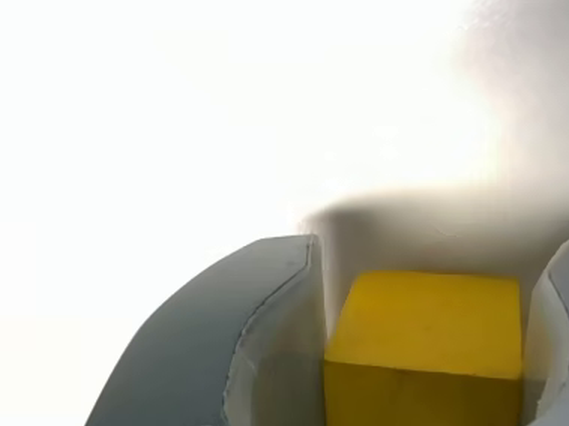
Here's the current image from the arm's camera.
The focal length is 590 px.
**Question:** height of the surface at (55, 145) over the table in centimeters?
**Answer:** 0.0 cm.

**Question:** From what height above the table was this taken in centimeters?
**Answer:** 14.1 cm.

